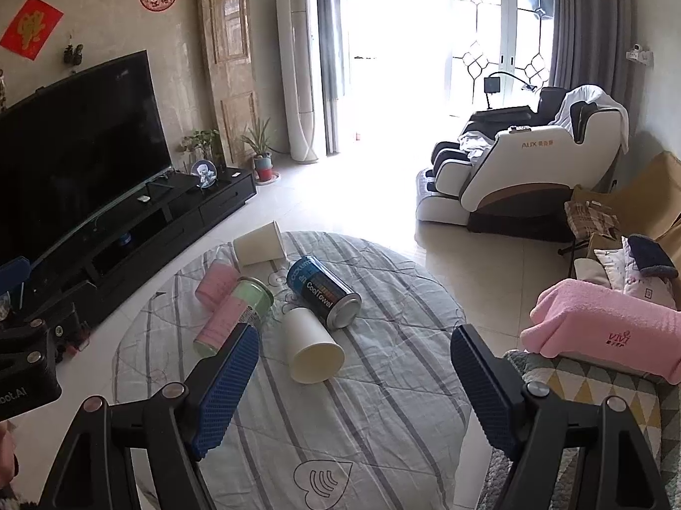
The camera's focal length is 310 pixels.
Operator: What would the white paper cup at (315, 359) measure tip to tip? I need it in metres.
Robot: 0.099 m
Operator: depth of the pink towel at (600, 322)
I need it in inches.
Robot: 23.2 in
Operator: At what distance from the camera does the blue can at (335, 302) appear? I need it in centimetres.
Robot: 40.9 cm
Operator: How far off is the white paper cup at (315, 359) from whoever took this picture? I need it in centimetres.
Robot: 35.1 cm
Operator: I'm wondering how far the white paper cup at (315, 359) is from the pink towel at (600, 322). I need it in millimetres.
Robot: 733 mm
